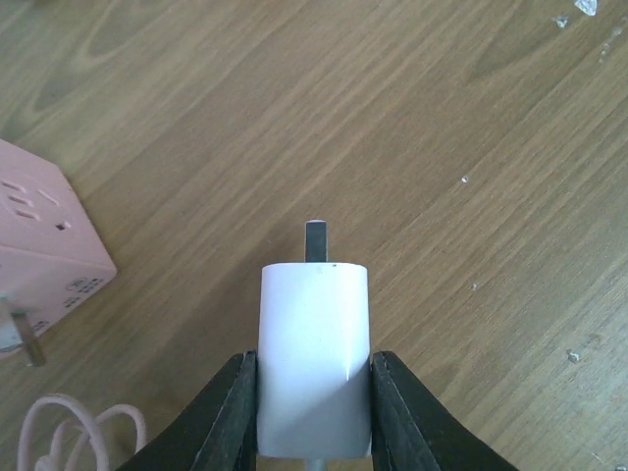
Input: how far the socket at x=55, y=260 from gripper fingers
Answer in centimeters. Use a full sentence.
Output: From the fingertips, the distance to the socket at x=55, y=260 comes to 9.3 cm.
